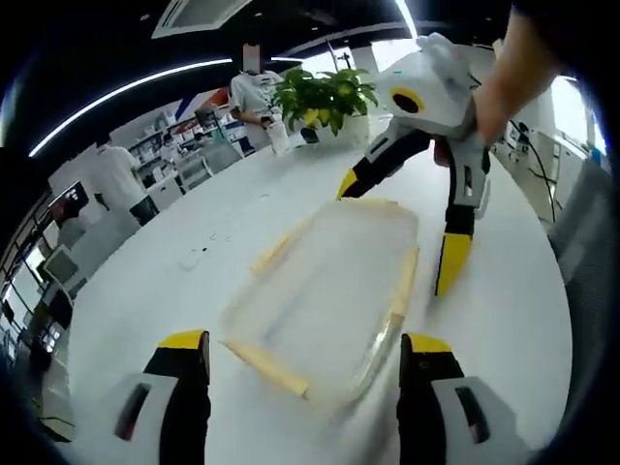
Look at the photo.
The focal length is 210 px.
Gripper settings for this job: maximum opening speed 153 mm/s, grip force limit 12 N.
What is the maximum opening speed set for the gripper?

153 mm/s

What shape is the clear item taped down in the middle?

It is roughly rectangular.

What is the range offset of the potted plant at (x=322, y=92) behind the spot at pixel (x=423, y=258) in meters? Round it.

Looks like 0.31 metres.

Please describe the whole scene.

A translucent sheet or shallow item edged with pieces of yellowish tape lies on a white surface, with black and yellow gripper fingers near the bottom of the view. Another gripper with yellow tips is held by a person at the right. Behind them are a leafy plant, a few people and a bright room with strip lights on a dark ceiling.

Are the camera and the spot at pixel (x=260, y=239) separated by more than 0.8 metres?

no

How far away from the viewer does the white table at (x=155, y=291) sit in meters? Round it.

Looks like 0.30 metres.

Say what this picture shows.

Two grippers with yellow-tipped fingers are working around a clear, tape-edged item on a white table in a busy indoor room.

